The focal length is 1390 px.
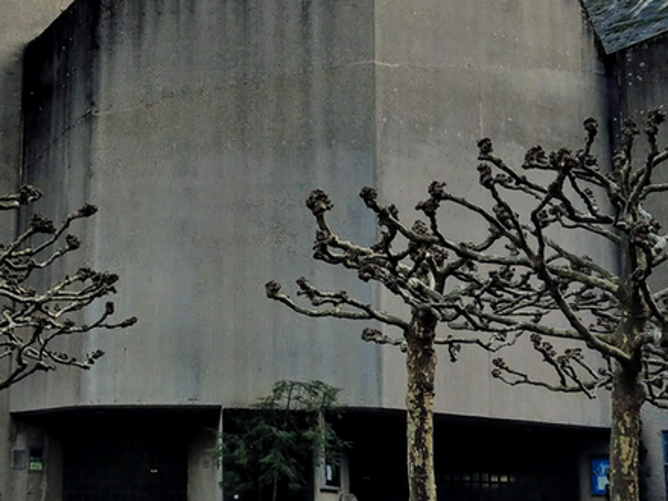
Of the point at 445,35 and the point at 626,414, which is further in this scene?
the point at 445,35

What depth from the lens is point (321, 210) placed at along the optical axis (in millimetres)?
14337

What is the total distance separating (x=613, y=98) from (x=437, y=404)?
8274 millimetres

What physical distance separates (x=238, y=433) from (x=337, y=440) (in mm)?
2026

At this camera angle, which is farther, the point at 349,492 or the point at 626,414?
the point at 349,492

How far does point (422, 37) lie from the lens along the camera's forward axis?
91.3 ft

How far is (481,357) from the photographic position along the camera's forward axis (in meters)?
27.8

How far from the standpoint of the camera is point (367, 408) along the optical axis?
87.6 feet

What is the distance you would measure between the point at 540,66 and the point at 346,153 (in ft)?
16.8

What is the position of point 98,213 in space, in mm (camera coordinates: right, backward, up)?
(-4777, -27873, 733)

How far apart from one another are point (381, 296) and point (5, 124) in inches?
398

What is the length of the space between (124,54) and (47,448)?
358 inches

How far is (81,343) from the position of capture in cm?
2829

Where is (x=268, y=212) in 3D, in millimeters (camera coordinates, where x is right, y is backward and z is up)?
(-1306, -27568, 760)

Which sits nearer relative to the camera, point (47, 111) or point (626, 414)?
point (626, 414)

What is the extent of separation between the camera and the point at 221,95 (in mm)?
28291

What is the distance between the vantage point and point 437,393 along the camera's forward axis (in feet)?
88.7

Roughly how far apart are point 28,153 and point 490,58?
34.9 ft

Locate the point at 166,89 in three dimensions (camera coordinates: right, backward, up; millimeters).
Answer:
(-3486, -28633, 3359)

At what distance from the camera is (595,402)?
29517 mm

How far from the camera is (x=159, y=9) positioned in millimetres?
28895
